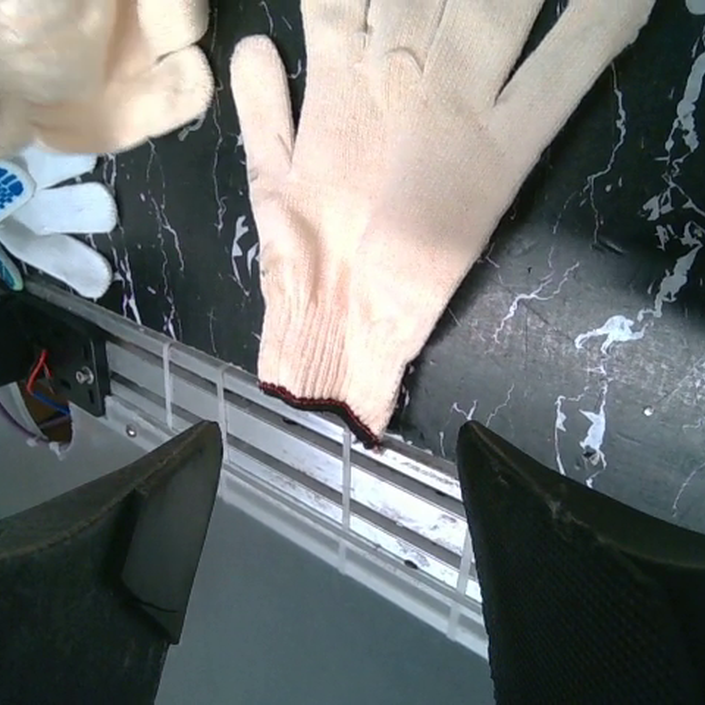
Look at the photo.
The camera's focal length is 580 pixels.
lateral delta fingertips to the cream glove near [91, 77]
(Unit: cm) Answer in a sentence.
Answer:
Centering the tool tip on the cream glove near [91, 77] calls for a sideways translation of 11.3cm to the left.
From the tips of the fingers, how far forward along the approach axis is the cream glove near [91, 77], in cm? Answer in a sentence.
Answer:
The gripper's remaining advance to be level with the cream glove near [91, 77] is 17.8cm.
